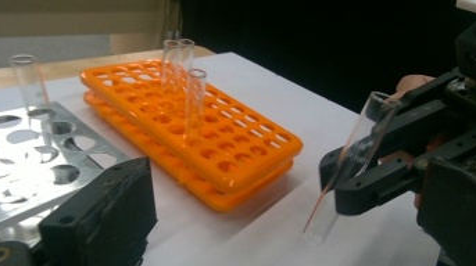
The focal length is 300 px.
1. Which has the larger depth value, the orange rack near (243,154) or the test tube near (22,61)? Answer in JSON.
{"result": "orange rack"}
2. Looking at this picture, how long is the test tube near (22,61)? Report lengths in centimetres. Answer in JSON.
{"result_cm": 3.8}
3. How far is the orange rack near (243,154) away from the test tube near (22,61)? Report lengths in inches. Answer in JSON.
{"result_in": 7.0}
